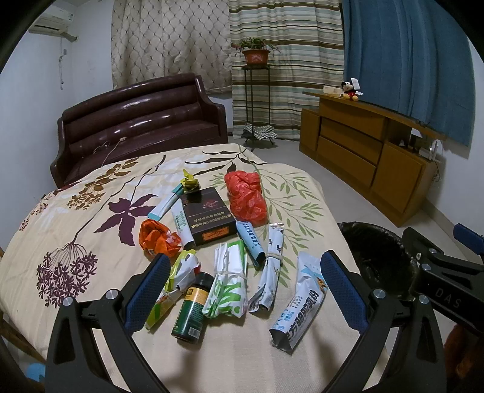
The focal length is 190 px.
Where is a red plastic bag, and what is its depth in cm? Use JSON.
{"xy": [246, 199], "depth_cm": 24.4}
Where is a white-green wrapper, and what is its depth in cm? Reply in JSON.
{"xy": [228, 284], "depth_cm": 15.2}
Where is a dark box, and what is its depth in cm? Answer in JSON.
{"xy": [208, 216], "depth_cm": 22.8}
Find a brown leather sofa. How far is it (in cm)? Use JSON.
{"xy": [135, 127], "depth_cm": 164.7}
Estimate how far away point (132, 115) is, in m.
1.654
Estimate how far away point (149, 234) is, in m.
0.185
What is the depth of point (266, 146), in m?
2.110
